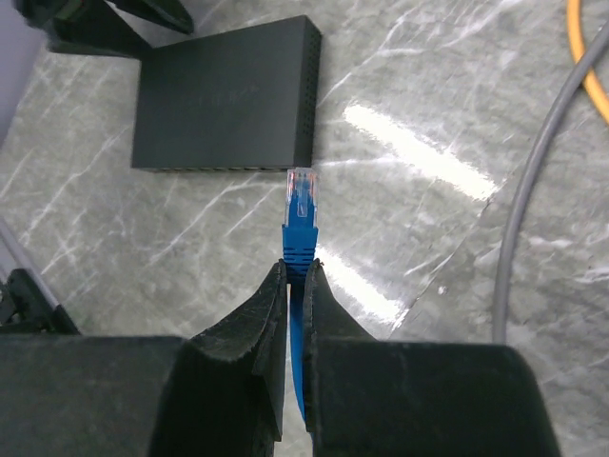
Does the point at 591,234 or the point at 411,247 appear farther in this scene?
the point at 411,247

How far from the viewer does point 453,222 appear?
217 millimetres

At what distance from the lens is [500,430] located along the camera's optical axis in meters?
0.029

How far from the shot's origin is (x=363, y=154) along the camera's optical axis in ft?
0.801

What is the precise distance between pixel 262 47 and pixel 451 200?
0.529ft

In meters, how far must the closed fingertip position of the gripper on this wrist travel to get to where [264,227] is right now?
0.132

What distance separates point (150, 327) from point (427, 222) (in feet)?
0.827

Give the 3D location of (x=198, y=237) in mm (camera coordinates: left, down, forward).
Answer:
(93, 9, 307)

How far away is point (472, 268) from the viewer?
0.211 metres

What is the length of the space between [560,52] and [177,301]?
0.313 metres

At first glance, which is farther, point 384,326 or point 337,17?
point 337,17

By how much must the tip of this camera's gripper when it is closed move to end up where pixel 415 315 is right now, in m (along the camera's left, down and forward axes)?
(-0.068, 0.035, 0.075)

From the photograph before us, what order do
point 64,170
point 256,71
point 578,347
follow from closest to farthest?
point 578,347
point 256,71
point 64,170

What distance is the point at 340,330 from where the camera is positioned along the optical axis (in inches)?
3.26

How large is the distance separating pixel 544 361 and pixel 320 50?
0.234m

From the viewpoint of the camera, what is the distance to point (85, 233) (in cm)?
37.8

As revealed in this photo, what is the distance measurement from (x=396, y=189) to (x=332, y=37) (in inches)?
4.65

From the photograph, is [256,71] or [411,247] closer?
[411,247]

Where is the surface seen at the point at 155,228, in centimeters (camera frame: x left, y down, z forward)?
(13.8, 0.1, 33.0)

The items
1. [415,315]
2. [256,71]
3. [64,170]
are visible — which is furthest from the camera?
[64,170]

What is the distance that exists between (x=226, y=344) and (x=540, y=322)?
0.185 m

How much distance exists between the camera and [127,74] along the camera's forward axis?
360 mm

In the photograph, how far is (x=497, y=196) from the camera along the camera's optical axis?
8.15 inches

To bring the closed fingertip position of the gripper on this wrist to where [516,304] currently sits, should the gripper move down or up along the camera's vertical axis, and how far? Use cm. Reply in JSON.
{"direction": "down", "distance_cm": 2.3}

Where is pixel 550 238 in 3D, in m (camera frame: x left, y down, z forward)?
(-0.125, 0.006, 0.194)

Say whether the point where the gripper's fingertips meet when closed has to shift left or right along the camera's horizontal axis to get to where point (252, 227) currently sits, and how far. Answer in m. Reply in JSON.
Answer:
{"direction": "left", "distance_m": 0.039}

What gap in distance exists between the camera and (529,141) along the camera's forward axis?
0.201 m
